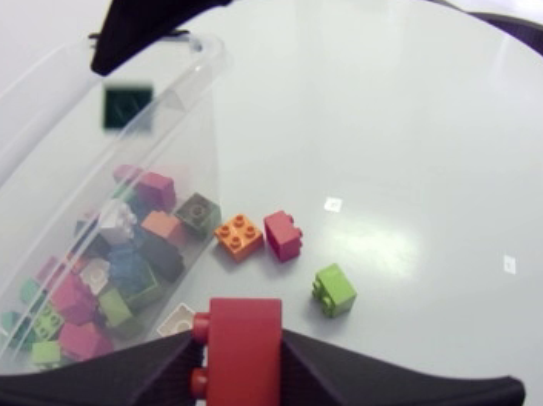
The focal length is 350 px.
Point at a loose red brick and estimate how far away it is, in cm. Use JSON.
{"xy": [282, 236], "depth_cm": 28.5}
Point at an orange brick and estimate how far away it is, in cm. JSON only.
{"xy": [237, 236], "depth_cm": 30.1}
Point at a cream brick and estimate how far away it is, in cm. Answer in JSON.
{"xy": [176, 319], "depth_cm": 27.1}
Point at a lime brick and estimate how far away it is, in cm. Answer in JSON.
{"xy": [334, 288], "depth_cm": 25.3}
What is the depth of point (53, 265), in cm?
13.8
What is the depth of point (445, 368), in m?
0.23
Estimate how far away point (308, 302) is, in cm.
28.3
